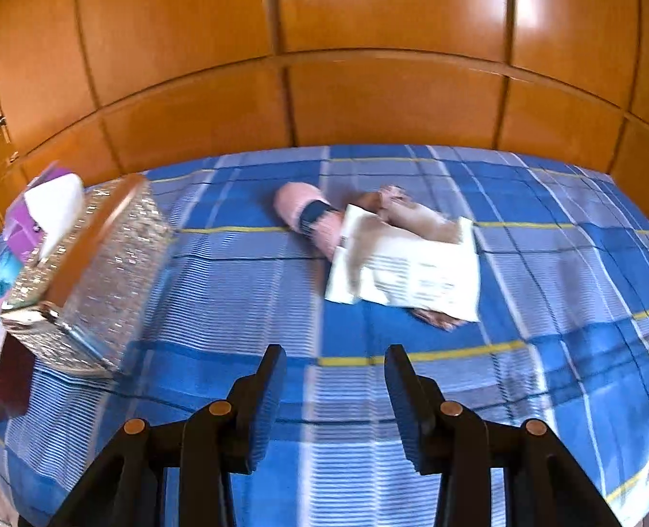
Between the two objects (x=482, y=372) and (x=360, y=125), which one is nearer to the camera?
(x=482, y=372)

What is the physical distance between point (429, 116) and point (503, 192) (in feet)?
0.64

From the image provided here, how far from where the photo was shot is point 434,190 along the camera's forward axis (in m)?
0.36

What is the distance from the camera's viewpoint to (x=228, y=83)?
0.41 metres

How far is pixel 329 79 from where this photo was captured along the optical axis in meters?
0.41

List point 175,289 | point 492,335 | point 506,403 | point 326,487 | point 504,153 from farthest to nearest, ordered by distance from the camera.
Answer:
point 504,153, point 175,289, point 492,335, point 506,403, point 326,487

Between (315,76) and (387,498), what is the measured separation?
522 mm

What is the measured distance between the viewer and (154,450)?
0.06 meters

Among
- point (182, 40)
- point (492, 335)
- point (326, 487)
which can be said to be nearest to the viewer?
point (326, 487)

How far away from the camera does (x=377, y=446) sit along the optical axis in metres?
0.15

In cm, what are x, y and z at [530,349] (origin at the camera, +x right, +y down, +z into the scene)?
(16.6, 6.8, 18.9)

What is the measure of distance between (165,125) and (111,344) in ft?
1.46

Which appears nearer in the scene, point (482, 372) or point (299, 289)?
point (482, 372)

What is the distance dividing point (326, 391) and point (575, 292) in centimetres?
26.5

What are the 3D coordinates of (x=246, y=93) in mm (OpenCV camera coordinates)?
(-133, -284, 424)

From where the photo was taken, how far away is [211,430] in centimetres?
6.6

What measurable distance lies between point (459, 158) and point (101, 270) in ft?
1.59

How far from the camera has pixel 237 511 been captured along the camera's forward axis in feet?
0.41

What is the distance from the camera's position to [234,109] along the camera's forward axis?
1.454ft

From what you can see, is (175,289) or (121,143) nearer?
(175,289)

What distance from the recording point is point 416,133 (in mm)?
474

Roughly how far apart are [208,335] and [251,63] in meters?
0.41

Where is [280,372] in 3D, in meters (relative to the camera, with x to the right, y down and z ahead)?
(-0.017, 0.042, 0.107)
